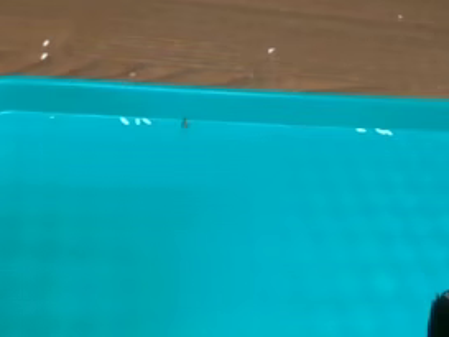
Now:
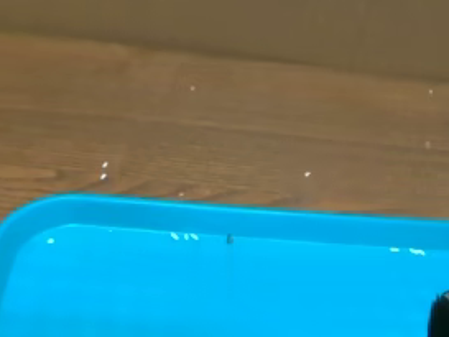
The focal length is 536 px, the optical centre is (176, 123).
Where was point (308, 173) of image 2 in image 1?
[272, 49]
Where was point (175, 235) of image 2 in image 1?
[125, 121]
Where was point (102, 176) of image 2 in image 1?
[43, 56]
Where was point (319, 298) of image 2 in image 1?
[281, 184]
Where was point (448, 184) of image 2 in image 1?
[418, 60]
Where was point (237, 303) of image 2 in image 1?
[193, 192]
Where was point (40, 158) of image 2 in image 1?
out of view
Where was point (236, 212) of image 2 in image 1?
[192, 94]
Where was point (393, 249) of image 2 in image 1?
[360, 129]
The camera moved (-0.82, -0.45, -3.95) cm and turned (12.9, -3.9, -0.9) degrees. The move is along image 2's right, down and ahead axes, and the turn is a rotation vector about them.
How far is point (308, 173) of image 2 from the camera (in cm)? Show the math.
Match in image 1: (272, 49)
Lens distortion: small
With the camera's turn undone = (272, 49) rotated by (-12.9, 3.9, 0.9) degrees = (310, 172)
Disparity in x = 310 − 308 = 2 px, too small to triangulate
Estimated depth ≈ 43.1 cm
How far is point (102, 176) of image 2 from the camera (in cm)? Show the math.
Match in image 1: (43, 56)
Lens distortion: small
With the camera's turn undone = (43, 56) rotated by (-12.9, 3.9, 0.9) degrees = (82, 176)
Disparity in x = 82 − 102 = -20 px
Pixels from centre = 82 − 176 = -94 px
Depth = (focal length × move right − pixels from centre × move ahead) / disparity = (536 × (-0.82) − (-94) × (-3.95)) / (-20) = (-439.52 − 371.3) / (-20) = -810.82 / (-20) = 40.5 cm
